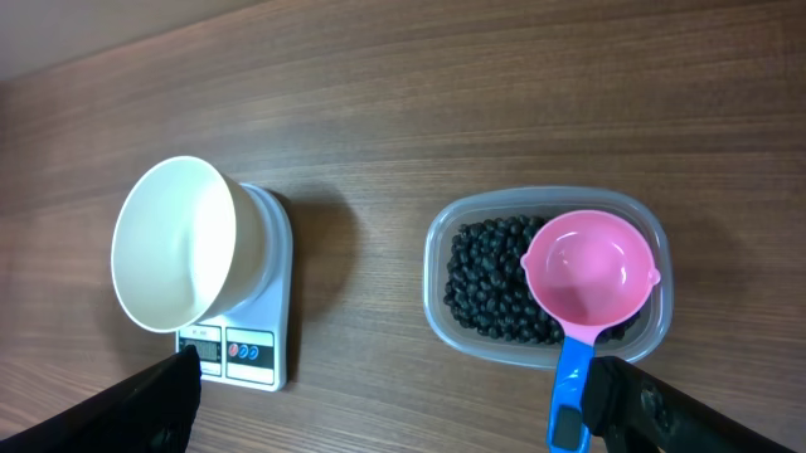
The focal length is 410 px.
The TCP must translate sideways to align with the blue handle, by 11 cm right.
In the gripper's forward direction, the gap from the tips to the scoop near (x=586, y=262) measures 17 cm.
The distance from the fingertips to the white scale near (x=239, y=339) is 39 cm.
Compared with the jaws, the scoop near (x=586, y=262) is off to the right.
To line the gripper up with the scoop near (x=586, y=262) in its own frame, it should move 13 cm right and 7 cm down.
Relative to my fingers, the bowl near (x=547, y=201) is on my right.
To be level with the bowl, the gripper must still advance 20 cm.
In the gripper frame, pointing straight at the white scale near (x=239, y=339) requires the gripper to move down.
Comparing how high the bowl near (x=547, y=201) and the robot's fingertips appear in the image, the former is higher.
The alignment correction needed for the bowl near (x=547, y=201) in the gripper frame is 10 cm right and 3 cm down.
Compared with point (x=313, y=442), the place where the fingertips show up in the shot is higher.
